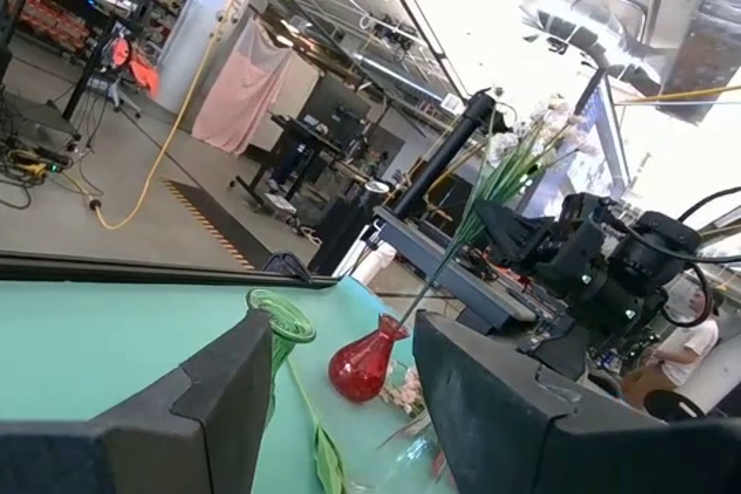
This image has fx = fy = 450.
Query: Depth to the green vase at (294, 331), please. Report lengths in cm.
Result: I'd estimate 27.3 cm.
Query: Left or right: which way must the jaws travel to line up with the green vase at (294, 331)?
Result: The answer is left.
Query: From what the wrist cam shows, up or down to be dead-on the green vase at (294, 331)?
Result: Looks like down.
